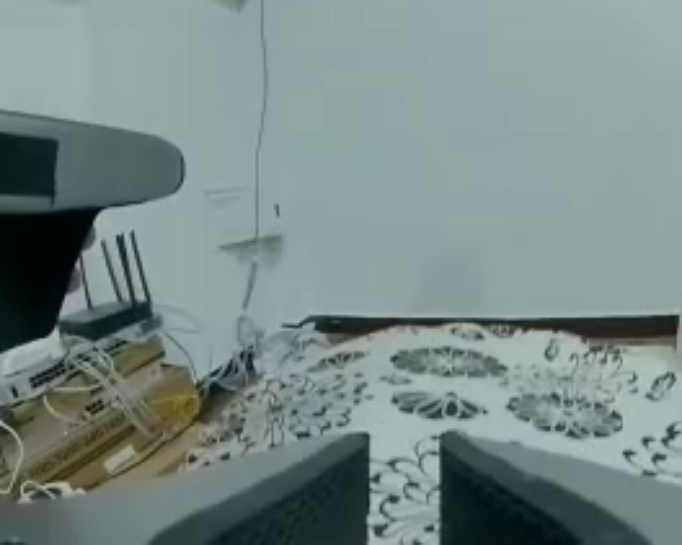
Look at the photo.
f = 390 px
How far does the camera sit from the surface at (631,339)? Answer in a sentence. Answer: I'd say 1.02 metres.
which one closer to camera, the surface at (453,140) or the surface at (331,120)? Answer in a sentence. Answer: The surface at (453,140) sits closer.
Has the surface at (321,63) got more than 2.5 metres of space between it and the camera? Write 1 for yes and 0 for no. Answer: 0
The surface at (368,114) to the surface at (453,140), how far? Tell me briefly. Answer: Around 0.32 metres.
